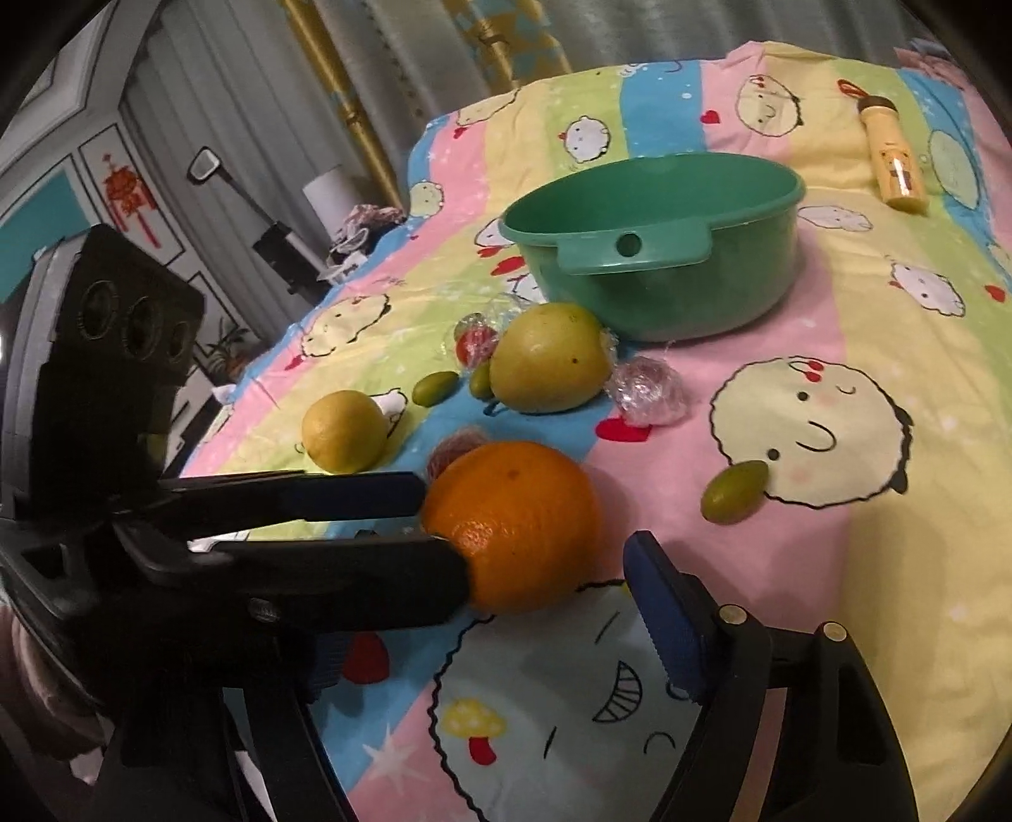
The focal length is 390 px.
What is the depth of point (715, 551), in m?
0.120
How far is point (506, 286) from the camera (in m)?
0.349
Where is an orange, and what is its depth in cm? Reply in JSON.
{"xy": [514, 506], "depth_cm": 11.7}
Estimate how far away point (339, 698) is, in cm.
12.9
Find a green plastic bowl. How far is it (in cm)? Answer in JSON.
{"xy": [680, 246], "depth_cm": 13.6}
